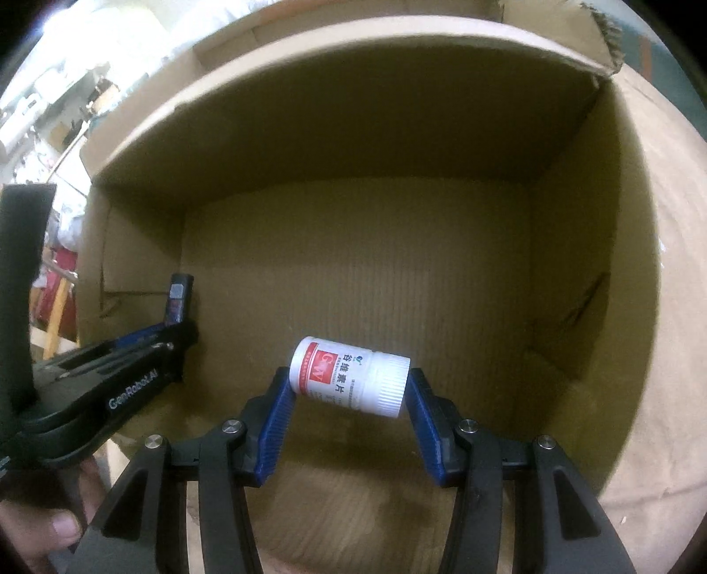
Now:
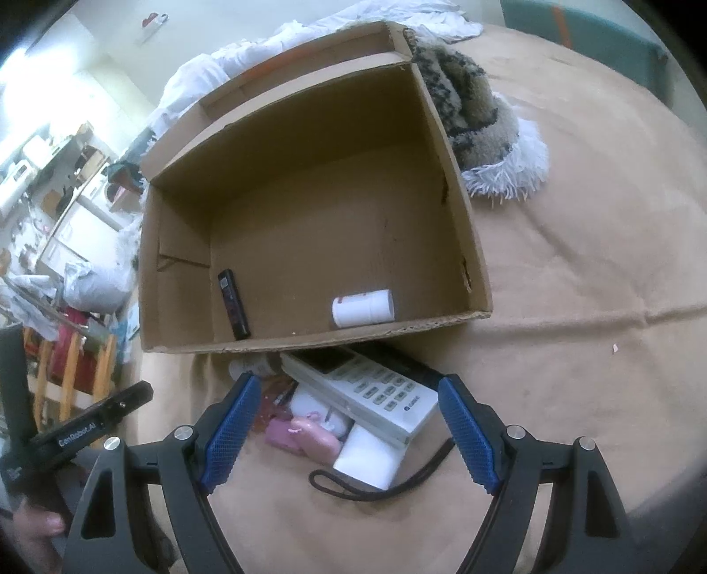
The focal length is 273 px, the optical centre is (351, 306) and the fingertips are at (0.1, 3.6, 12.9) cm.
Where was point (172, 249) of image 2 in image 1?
[122, 279]
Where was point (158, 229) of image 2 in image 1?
[101, 252]
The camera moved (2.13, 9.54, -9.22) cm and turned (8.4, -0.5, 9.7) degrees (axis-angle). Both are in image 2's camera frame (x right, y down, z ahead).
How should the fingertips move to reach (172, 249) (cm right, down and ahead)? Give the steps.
Match in image 1: (122, 279)
Lens distortion: too large to triangulate
Depth by eye ~ 25.0 cm
Right of the camera ~ -19.9 cm
Down from the camera ~ -6.3 cm
Offset = (right, down, depth) - fingertips = (-19.9, -6.3, 25.0) - (0.1, 3.6, 12.9) = (-20.0, -9.9, 12.1) cm
Between the fingers? no
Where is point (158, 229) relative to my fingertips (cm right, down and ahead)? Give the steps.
Match in image 1: (101, 252)
Lens distortion: too large to triangulate
Depth by eye ~ 23.1 cm
Right of the camera ~ -20.9 cm
Down from the camera ~ -8.3 cm
Offset = (right, down, depth) - fingertips = (-20.9, -8.3, 23.1) - (0.1, 3.6, 12.9) = (-21.0, -11.9, 10.2) cm
Between the fingers? no
